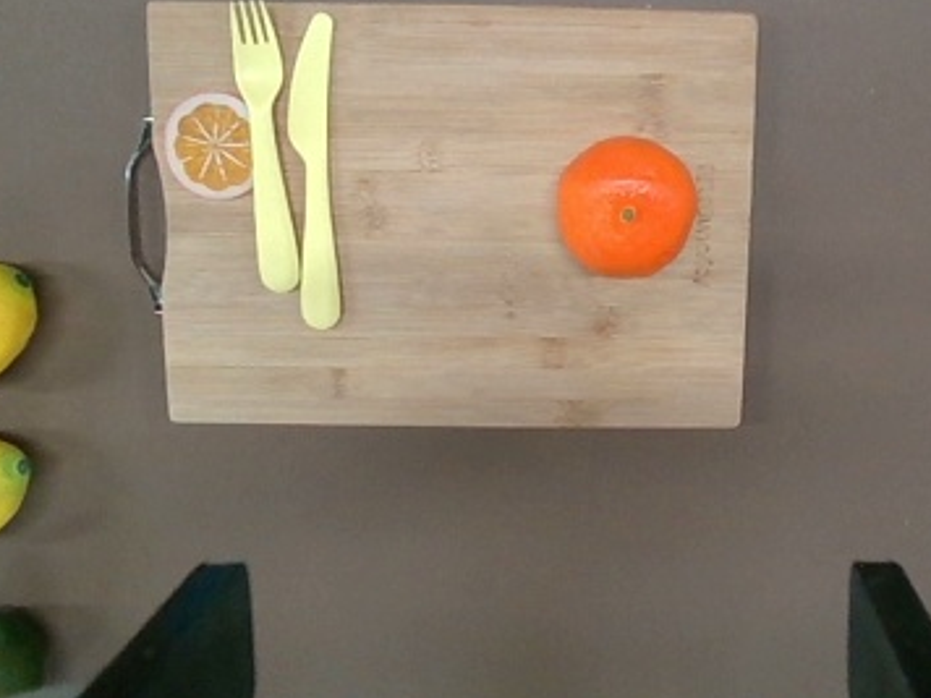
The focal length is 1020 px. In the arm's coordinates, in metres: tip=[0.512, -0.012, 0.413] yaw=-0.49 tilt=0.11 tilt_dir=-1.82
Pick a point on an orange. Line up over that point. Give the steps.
Orange: at (623, 192)
Going straight down, the gripper lands at: (579, 191)
Gap right in the picture ≈ 0.021 m
Gap up in the picture ≈ 0.000 m
Picture right, in the arm's axes = (cos(yaw), sin(yaw)) = (cos(-0.49), sin(-0.49)) = (0.882, -0.471)
Picture up, in the arm's axes = (-sin(yaw), cos(yaw)) = (0.471, 0.882)
Move = gap right × picture right + gap up × picture up = 0.021 × (0.882, -0.471) + 0.000 × (0.471, 0.882) = (0.019, -0.010) m
Goal = tip + move = (0.512, -0.012) + (0.019, -0.010) = (0.531, -0.022) m
Length of the move = √(0.019² + (-0.010)²) = 0.021 m
Lined up to begin with (within 0.02 m)? 0.021 ≥ 0.02, so no
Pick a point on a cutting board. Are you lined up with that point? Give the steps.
Cutting board: at (461, 105)
Going straight down, the gripper lands at: (579, 191)
Gap right in the picture ≈ -0.063 m
Gap up in the picture ≈ 0.040 m
Picture right, in the arm's axes = (cos(yaw), sin(yaw)) = (cos(-0.49), sin(-0.49)) = (0.882, -0.471)
Picture up, in the arm's axes = (-sin(yaw), cos(yaw)) = (0.471, 0.882)
Move = gap right × picture right + gap up × picture up = -0.063 × (0.882, -0.471) + 0.040 × (0.471, 0.882) = (-0.037, 0.065) m
Goal = tip + move = (0.512, -0.012) + (-0.037, 0.065) = (0.475, 0.053) m
Length of the move = √((-0.037)² + 0.065²) = 0.075 m
Lined up (within 0.02 m)? 0.075 ≥ 0.02, so no
